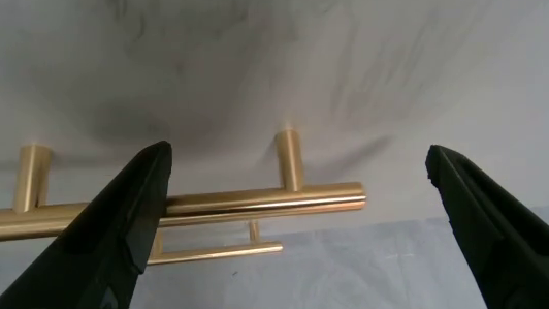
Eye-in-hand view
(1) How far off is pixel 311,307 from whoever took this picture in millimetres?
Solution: About 462 millimeters.
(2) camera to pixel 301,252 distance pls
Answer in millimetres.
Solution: About 487 millimeters.
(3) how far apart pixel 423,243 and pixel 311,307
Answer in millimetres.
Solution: About 200 millimeters.
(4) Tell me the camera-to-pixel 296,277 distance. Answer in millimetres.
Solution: About 475 millimeters.
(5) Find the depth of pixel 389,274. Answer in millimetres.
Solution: About 490 millimeters.
